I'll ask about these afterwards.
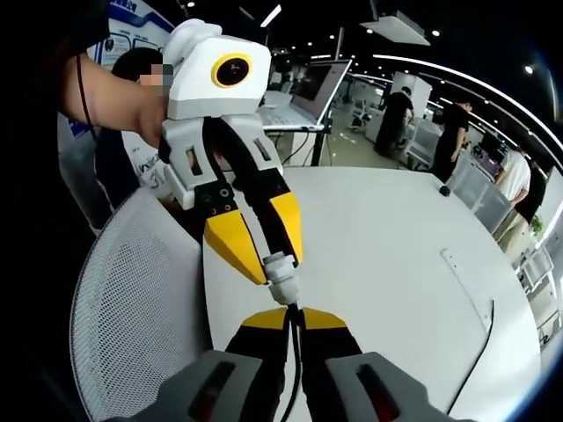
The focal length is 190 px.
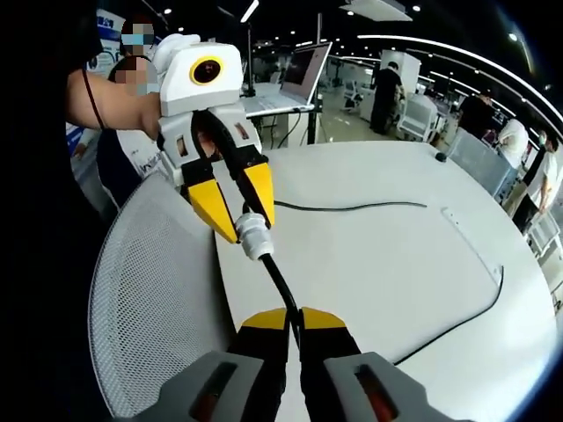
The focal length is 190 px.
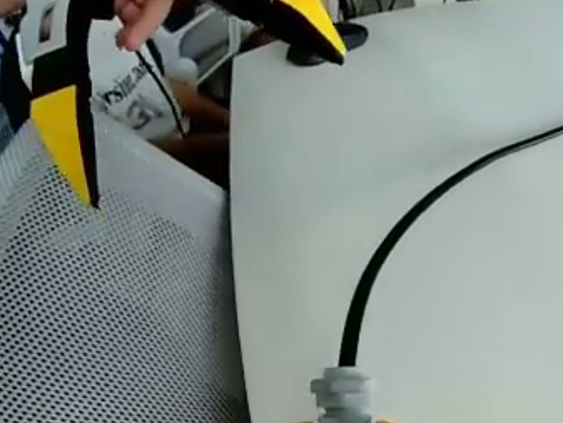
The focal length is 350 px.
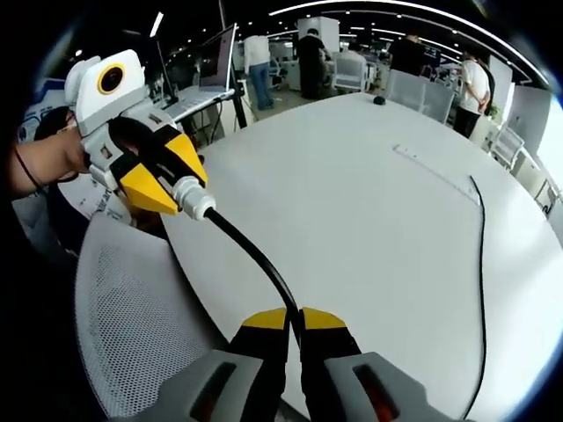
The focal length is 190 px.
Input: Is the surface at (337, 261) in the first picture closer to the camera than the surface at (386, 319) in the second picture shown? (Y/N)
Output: N
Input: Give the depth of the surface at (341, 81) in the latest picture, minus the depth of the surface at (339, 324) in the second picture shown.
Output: 205.1 cm
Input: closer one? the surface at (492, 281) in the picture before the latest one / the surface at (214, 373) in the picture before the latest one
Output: the surface at (492, 281) in the picture before the latest one
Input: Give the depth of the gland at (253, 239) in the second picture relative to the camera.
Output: 12.1 cm
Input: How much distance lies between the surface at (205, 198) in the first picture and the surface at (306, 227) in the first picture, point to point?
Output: 31.8 cm
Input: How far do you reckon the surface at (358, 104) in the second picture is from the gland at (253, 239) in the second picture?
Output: 458.1 cm
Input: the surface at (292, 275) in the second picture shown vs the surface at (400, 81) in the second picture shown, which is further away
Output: the surface at (400, 81) in the second picture shown
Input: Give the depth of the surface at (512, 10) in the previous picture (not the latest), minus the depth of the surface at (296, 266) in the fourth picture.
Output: 11.5 cm
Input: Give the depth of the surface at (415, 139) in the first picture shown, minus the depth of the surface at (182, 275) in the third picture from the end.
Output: 185.3 cm
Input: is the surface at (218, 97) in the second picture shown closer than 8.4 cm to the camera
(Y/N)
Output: N
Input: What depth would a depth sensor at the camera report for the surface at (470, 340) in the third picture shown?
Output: 16.1 cm
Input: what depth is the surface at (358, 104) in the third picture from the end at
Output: 347.6 cm
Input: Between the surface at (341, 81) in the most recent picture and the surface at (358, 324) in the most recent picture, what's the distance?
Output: 298.6 cm
